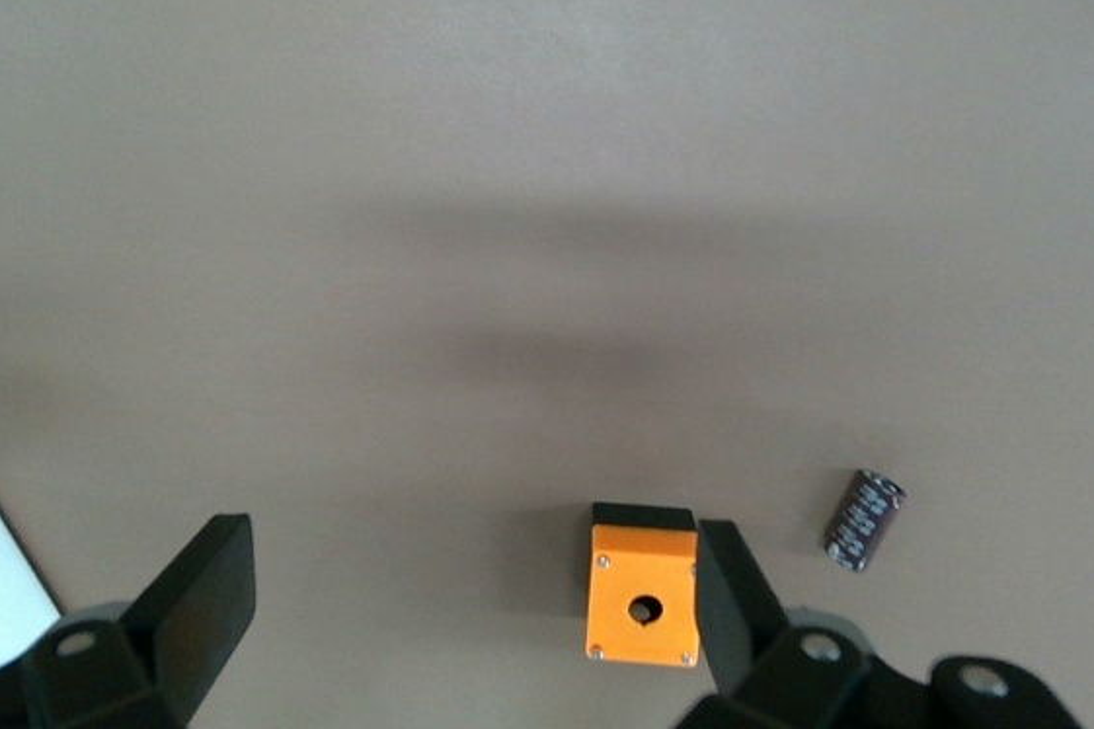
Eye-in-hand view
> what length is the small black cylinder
0.066 meters
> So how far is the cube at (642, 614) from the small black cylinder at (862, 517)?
0.160 meters
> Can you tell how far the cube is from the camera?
0.486 meters
